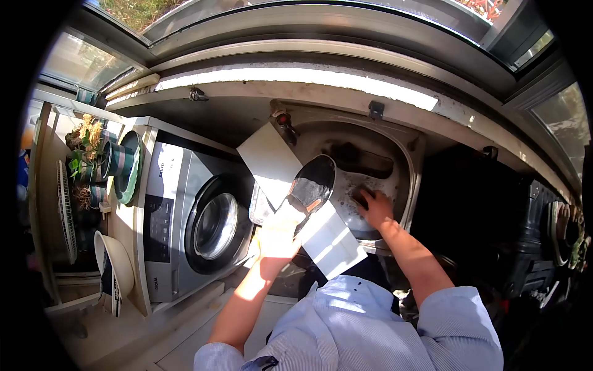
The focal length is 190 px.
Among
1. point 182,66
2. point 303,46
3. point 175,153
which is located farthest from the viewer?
point 175,153

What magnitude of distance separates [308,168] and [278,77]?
27.7 cm

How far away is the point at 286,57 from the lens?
0.783ft

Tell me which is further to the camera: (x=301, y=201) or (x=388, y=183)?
(x=388, y=183)

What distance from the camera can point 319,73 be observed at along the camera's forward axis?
0.23m

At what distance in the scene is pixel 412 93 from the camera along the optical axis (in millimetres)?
211

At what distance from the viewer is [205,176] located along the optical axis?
619 millimetres

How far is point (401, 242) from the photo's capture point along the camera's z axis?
41.1 cm

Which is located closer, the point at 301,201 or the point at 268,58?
the point at 268,58

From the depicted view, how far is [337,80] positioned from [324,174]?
11.33 inches

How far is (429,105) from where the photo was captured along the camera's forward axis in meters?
0.21

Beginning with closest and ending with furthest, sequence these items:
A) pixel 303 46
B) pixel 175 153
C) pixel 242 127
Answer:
pixel 303 46 < pixel 175 153 < pixel 242 127

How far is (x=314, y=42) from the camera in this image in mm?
220

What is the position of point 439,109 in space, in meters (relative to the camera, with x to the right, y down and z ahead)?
(0.187, -0.113, 0.205)

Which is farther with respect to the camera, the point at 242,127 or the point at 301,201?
the point at 242,127

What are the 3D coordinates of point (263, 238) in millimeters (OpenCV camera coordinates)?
(-102, 113, 417)

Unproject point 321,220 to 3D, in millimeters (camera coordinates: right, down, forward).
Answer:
(39, 86, 524)

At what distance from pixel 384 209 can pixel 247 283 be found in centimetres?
41.6

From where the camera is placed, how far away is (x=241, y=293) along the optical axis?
0.33m

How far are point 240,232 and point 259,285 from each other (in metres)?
0.65

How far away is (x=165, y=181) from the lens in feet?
1.52

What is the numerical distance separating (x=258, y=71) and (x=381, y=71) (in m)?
0.18

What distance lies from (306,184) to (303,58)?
0.31m
